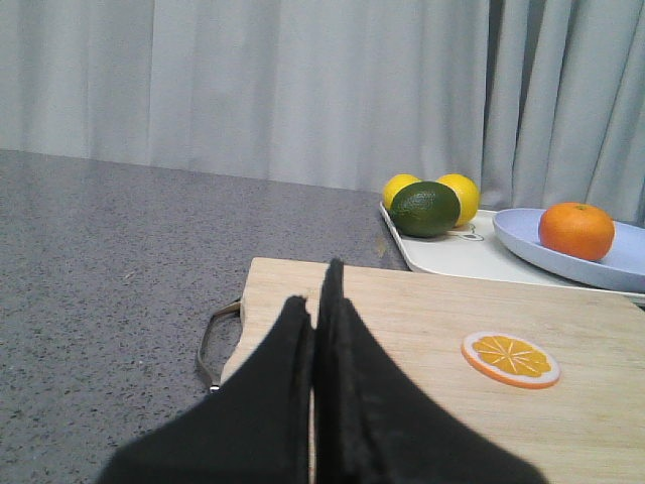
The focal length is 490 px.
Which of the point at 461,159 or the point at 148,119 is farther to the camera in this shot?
the point at 461,159

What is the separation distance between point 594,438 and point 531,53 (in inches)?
25.33

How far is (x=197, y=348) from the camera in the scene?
0.305 meters

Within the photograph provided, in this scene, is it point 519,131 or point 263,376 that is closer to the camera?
point 263,376

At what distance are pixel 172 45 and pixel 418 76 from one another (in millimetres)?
358

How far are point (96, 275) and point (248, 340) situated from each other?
164 mm

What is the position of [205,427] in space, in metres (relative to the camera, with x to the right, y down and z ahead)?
(-0.015, 0.027, 0.064)

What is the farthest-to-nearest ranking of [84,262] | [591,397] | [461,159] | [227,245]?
[461,159] → [227,245] → [84,262] → [591,397]

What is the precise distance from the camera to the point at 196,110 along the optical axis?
0.732 m

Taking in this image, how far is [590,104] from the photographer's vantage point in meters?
0.771

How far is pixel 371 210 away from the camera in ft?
2.254

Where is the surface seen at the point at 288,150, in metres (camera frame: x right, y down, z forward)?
(-0.054, -0.107, 0.766)

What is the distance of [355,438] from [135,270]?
1.213ft

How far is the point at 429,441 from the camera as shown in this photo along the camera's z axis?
0.208ft

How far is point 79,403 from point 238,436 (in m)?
0.224

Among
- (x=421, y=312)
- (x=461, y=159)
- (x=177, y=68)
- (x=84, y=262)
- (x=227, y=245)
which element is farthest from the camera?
(x=461, y=159)

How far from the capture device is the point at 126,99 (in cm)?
72.1

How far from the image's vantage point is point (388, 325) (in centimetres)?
33.3

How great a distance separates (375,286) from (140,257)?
0.668 ft

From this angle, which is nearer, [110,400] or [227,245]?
[110,400]

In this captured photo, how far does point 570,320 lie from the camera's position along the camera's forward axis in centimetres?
37.8

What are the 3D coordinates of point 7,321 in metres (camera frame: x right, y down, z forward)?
(-0.197, 0.063, 0.310)

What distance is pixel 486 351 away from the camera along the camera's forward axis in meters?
0.310
